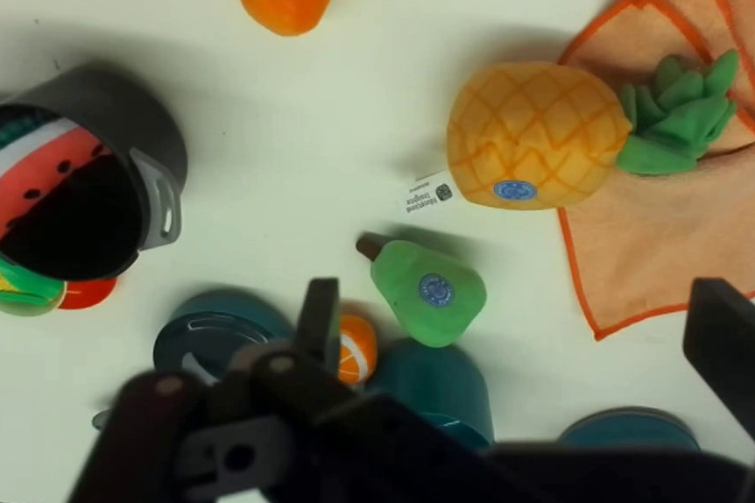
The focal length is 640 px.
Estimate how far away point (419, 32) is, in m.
0.386
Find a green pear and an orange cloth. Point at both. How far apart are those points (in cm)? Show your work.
Green pear: at (433, 290), depth ≈ 42.9 cm
Orange cloth: at (663, 230), depth ≈ 43.4 cm
Gap across the image ≈ 16.0 cm
Depth gap = 43.4 - 42.9 = 0.5 cm
Straight-line distance = sqrt(gap across the image^2 + depth gap^2) = sqrt(16.0^2 + 0.5^2) = 16.0 cm
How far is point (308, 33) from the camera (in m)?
0.391
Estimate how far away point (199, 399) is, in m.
0.107
